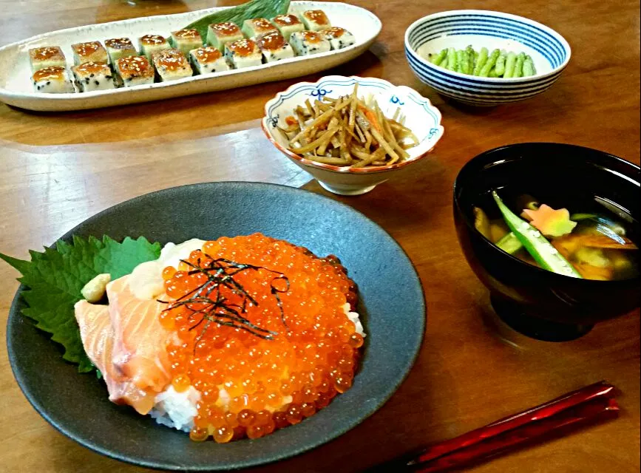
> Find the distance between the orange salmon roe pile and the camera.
It's 44.0 centimeters away.
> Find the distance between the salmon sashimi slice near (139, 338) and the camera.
It's 45.0 centimeters away.
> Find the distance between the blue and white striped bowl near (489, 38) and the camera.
It's 75.7 centimeters away.
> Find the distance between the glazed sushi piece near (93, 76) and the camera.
It's 67.8 centimeters away.
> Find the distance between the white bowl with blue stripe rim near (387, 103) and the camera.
It's 62.9 centimeters away.
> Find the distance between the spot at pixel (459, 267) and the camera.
It's 54.6 centimeters away.
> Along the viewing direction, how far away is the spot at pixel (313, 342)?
45.5 centimeters, roughly.
